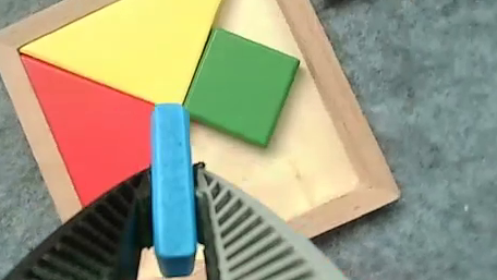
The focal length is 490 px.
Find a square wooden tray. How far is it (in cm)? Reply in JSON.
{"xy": [328, 65], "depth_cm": 18.6}
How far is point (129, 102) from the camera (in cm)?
18.9
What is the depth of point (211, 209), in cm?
10.9
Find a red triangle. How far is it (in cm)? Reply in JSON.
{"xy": [97, 133], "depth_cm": 18.9}
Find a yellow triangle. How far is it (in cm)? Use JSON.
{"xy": [147, 35], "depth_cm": 19.0}
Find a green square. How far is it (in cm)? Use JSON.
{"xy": [243, 85], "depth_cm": 18.6}
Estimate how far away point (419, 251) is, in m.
0.188
